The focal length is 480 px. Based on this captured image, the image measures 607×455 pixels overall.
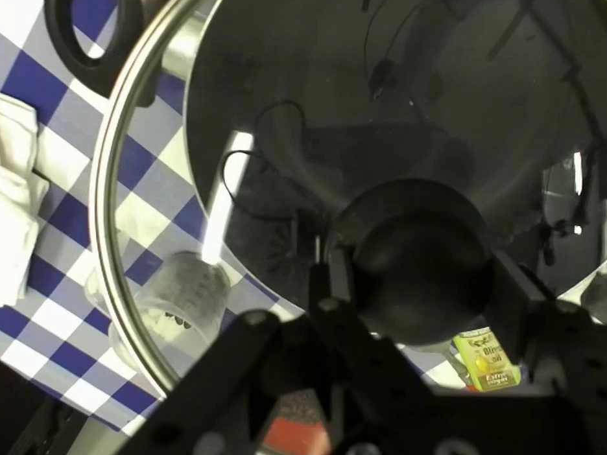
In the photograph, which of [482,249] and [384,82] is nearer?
[482,249]

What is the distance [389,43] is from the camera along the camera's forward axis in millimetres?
192

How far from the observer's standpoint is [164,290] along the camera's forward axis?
1.264 feet

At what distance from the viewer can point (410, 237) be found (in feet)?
0.510

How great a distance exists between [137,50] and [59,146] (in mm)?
248

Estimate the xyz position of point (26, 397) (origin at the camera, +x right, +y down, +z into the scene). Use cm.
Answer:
(-67.3, 41.6, 119.7)

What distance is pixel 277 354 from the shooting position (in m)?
0.112

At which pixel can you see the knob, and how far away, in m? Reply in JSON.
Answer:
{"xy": [421, 279], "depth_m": 0.154}

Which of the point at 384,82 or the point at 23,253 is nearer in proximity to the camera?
the point at 384,82

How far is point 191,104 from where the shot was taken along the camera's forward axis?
0.209m

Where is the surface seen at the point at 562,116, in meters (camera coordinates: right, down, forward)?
(0.109, -0.047, 0.194)

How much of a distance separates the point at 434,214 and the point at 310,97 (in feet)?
0.256

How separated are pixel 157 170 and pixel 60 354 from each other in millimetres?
283

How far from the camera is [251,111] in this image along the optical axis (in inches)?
8.15

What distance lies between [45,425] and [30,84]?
1.064 m

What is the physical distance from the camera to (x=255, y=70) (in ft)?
0.659

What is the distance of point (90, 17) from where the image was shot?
13.53 inches

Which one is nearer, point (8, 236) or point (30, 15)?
point (30, 15)
